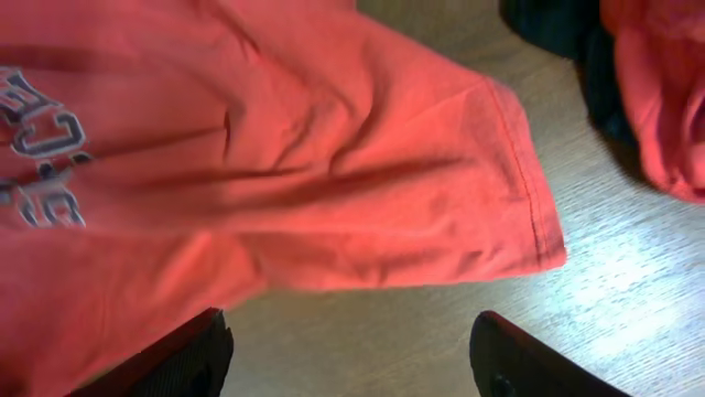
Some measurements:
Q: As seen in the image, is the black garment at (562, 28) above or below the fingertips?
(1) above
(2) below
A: (1)
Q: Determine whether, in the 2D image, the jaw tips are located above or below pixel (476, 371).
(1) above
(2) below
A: (1)
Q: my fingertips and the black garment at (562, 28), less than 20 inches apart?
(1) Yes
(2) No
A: (1)
